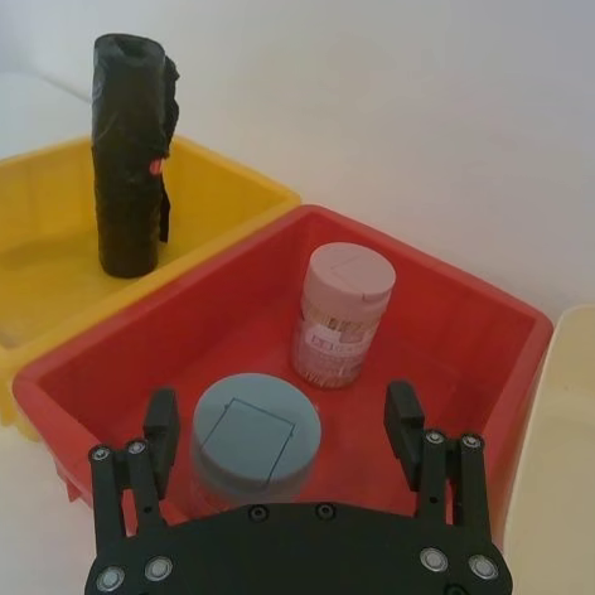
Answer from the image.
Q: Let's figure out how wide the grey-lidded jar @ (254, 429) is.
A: 0.05 m
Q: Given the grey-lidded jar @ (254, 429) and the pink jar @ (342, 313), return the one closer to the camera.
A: the grey-lidded jar
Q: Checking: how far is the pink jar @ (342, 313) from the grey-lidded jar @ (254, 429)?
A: 0.11 m
